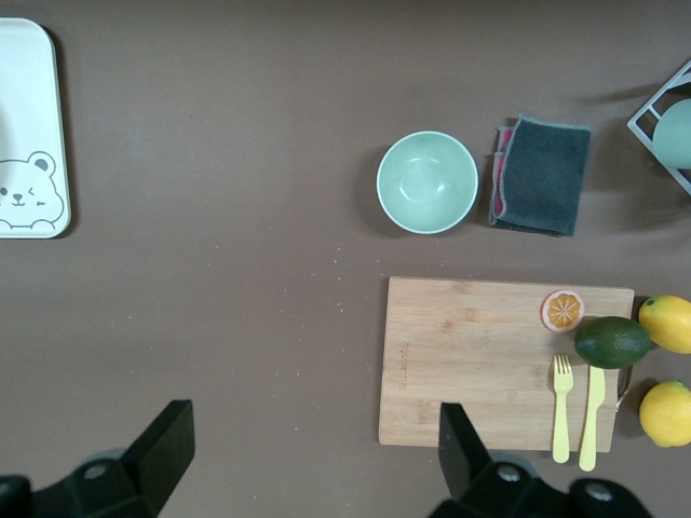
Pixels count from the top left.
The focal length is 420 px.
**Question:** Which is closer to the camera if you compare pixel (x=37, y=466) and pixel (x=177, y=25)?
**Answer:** pixel (x=177, y=25)

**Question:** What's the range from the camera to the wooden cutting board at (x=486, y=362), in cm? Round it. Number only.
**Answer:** 56

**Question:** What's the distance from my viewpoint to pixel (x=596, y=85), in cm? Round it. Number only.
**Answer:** 53

